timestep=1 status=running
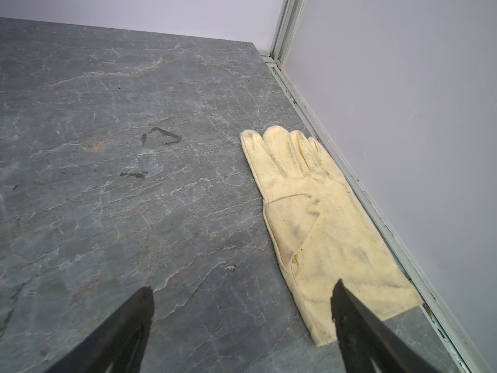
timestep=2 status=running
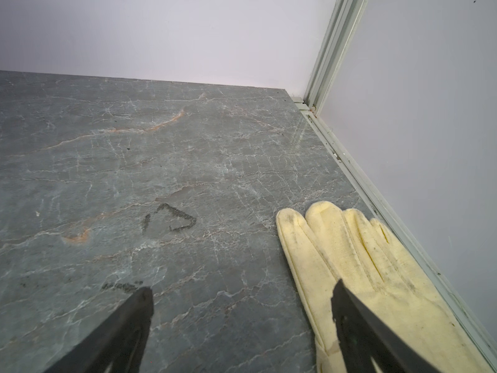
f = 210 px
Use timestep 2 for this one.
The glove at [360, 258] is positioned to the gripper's right.
